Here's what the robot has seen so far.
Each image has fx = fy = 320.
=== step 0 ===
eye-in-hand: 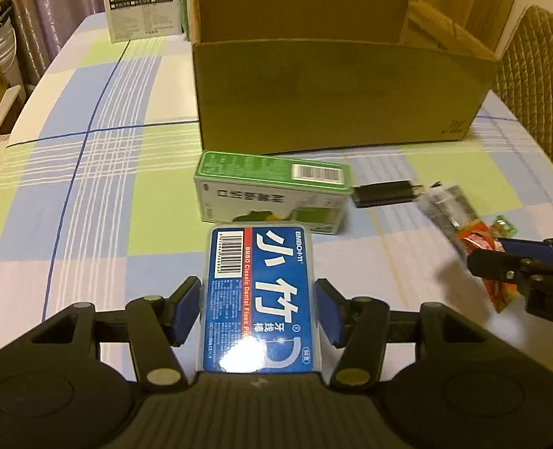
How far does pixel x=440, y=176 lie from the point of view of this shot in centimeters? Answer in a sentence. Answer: The camera is 33.1 centimeters from pixel x=440, y=176.
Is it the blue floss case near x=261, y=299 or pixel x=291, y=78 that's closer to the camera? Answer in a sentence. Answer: That's the blue floss case near x=261, y=299.
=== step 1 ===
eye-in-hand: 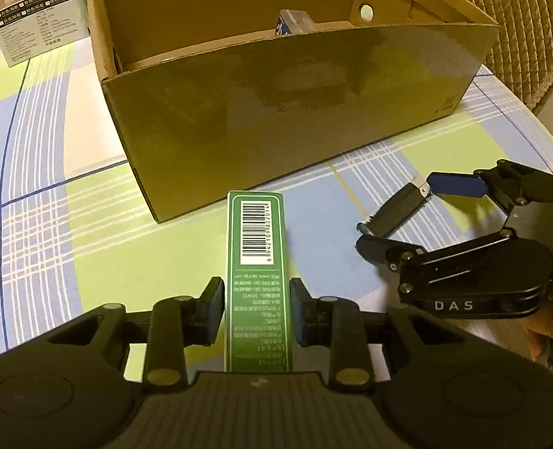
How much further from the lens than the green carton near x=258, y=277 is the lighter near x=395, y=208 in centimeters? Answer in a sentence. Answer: Depth difference is 9.2 centimeters.
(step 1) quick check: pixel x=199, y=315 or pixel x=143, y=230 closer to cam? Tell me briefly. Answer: Should be pixel x=199, y=315.
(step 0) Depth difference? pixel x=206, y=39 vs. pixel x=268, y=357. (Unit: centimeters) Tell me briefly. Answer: 26.1 centimeters, approximately.
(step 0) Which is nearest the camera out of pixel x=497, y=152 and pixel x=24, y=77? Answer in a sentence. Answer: Pixel x=497, y=152 is nearer.
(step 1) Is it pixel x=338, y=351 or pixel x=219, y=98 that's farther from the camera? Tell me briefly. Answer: Farther: pixel x=219, y=98
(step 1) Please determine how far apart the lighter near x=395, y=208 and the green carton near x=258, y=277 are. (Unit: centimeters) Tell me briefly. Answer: Roughly 14.1 centimeters.
